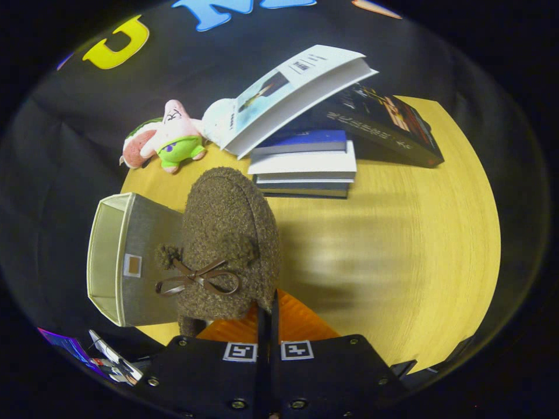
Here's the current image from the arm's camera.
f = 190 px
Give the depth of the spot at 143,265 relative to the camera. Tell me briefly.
The spot at 143,265 appears at a camera distance of 0.248m.
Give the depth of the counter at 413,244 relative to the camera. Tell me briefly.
The counter at 413,244 appears at a camera distance of 0.253m.
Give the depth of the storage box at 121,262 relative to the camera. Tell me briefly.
The storage box at 121,262 appears at a camera distance of 0.206m.
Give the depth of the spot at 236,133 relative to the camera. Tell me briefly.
The spot at 236,133 appears at a camera distance of 0.238m.
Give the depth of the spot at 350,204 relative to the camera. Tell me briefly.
The spot at 350,204 appears at a camera distance of 0.314m.
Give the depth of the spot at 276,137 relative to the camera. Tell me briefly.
The spot at 276,137 appears at a camera distance of 0.278m.
